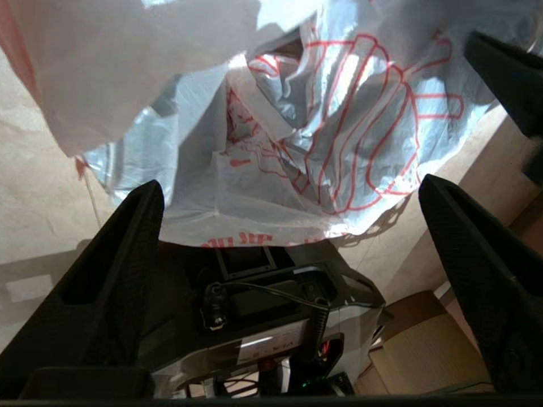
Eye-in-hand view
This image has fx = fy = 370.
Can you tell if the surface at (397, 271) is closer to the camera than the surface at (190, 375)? no
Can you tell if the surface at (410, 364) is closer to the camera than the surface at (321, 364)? no
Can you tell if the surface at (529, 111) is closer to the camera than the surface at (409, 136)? yes
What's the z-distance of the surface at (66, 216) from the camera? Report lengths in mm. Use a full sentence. The photo places the surface at (66, 216) at a depth of 538 mm.
